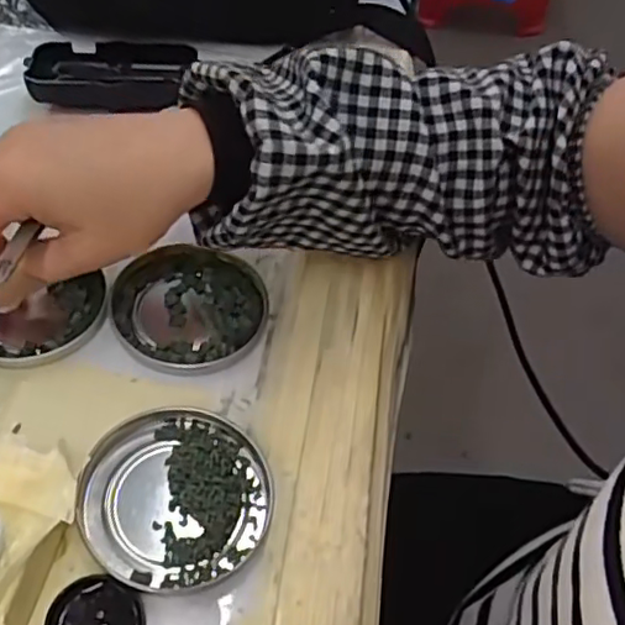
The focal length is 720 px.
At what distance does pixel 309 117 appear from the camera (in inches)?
12.39

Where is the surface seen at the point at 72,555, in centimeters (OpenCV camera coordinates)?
(-9.7, 9.7, 28.6)

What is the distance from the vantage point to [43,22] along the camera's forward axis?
0.502 meters

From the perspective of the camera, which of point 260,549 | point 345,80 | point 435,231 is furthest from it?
point 435,231

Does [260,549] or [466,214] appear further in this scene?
[466,214]

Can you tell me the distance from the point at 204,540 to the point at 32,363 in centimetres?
11.8

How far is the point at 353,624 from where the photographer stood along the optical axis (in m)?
0.286

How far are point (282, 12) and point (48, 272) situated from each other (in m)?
0.315

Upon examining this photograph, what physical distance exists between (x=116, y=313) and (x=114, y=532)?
0.111 m

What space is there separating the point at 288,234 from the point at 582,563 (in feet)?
0.629

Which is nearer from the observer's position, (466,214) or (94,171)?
(94,171)

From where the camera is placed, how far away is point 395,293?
0.393 metres

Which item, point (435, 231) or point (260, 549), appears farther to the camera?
point (435, 231)

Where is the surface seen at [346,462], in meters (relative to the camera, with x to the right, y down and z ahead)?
(0.014, 0.067, 0.327)

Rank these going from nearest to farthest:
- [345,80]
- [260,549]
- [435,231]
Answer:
1. [260,549]
2. [345,80]
3. [435,231]

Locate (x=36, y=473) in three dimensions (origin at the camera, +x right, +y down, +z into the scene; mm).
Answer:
(-106, 61, 269)

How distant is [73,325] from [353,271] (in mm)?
149

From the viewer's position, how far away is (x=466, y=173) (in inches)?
14.25

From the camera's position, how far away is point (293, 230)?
0.355 metres

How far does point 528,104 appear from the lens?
0.366m

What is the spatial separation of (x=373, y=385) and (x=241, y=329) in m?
0.071

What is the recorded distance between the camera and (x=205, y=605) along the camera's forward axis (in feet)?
0.920

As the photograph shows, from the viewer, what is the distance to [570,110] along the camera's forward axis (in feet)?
1.171
